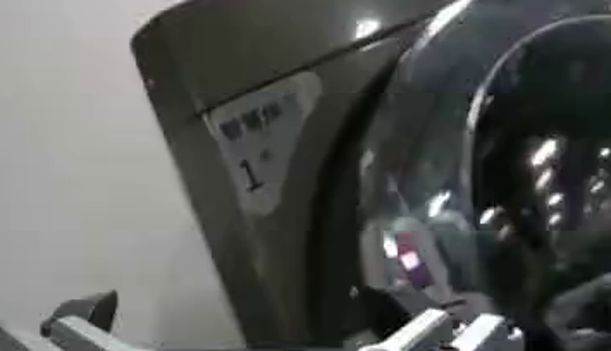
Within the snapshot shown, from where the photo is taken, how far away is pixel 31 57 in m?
1.36

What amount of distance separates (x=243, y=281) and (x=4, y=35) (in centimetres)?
119.2

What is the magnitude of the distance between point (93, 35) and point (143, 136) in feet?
1.06

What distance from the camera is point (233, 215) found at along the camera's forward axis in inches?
21.94

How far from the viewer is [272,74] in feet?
1.94

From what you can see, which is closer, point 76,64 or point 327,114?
point 327,114

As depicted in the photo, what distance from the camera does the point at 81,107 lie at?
133.6 cm

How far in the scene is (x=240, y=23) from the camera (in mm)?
606

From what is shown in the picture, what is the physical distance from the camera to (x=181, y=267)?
49.18 inches

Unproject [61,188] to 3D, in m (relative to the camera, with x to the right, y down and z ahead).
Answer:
(-0.573, 0.031, 1.262)

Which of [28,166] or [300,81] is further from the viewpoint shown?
[28,166]

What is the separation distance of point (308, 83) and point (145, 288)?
0.80m

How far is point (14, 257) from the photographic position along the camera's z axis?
1194mm

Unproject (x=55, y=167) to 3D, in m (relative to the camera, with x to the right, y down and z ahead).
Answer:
(-0.593, -0.018, 1.277)

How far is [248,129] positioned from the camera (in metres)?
0.57

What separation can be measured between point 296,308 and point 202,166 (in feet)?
0.55

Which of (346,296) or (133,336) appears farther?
(133,336)

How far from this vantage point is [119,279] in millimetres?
1217

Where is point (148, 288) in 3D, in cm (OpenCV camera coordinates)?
(-34.7, 24.9, 122.2)

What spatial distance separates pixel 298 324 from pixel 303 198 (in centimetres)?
11.7

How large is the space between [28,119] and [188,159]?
926 mm
